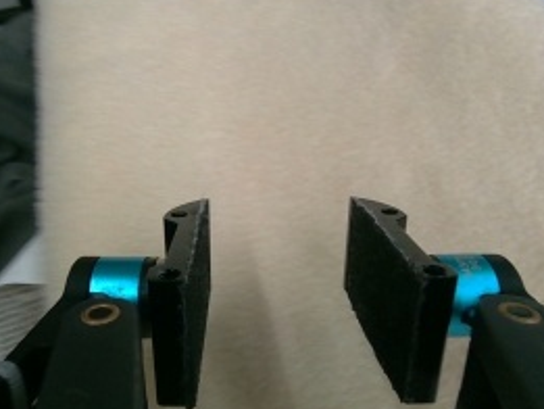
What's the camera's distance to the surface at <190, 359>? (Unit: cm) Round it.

Roughly 8 cm.

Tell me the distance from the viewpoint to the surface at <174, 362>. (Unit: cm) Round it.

Roughly 7 cm.

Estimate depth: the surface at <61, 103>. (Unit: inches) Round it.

Roughly 8 in.

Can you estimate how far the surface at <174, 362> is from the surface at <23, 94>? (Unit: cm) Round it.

Roughly 29 cm.

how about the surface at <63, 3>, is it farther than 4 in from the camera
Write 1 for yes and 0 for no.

1

